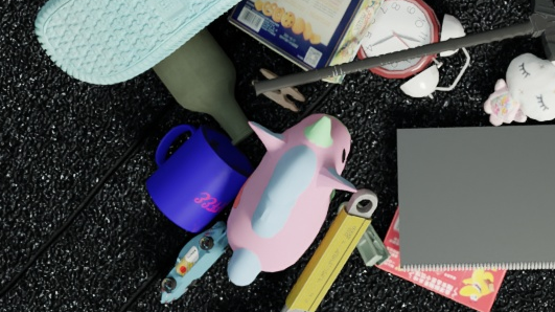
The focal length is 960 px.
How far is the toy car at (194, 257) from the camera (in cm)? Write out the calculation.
Endpoints: (226, 226), (160, 296)
Actual span: about 10.3 cm
Span in pixels = sqrt((226 - 160)^2 + (296 - 226)^2) = 96 px
Depth = focal length * actual span / span in pixels = 960 * 10.3 / 96 = 103.0 cm
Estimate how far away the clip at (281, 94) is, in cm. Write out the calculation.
Endpoints: (259, 70), (304, 101)
Actual span: about 6.0 cm
Span in pixels = sqrt((304 - 259)^2 + (101 - 70)^2) = 55 px
Depth = focal length * actual span / span in pixels = 960 * 6.0 / 55 = 104.7 cm
